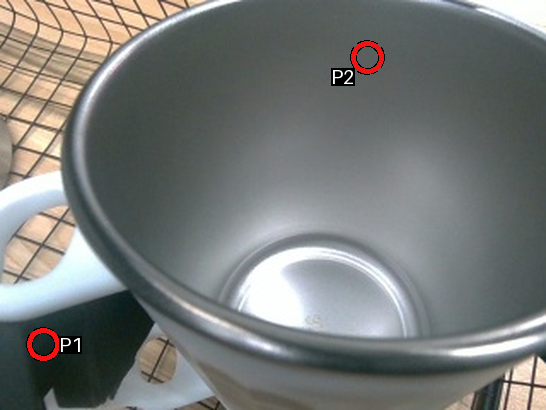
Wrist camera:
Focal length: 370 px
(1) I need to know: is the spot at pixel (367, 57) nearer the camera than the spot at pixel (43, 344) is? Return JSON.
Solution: {"estimate": false}
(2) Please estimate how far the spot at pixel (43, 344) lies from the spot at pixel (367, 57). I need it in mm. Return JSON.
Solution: {"estimate_mm": 89}
